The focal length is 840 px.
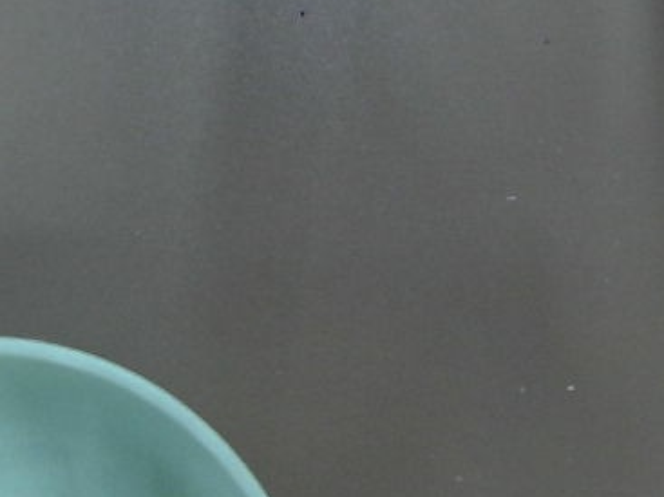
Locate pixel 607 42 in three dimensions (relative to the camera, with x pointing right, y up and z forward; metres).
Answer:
(0.078, 0.058, 0.239)

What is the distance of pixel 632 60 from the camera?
23.9cm

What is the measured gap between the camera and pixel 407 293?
228 millimetres

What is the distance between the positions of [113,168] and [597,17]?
0.143 meters

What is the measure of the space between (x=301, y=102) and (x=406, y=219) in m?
0.043

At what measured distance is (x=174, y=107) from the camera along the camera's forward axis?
225 millimetres

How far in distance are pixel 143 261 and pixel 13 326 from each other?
3.8cm

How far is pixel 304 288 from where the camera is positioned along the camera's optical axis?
226mm

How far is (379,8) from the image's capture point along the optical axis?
233 millimetres

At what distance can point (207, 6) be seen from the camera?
22.8 cm

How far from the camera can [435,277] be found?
22.9 cm

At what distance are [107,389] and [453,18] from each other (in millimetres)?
139

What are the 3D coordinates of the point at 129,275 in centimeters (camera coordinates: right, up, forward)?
(-5.4, -0.7, 22.1)

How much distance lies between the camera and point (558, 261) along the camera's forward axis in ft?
0.764

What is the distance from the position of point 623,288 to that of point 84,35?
16.3 centimetres

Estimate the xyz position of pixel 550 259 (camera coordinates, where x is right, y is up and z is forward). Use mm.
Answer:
(59, -3, 233)

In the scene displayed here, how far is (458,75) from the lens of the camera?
23.4 cm

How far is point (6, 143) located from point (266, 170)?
7.1 cm
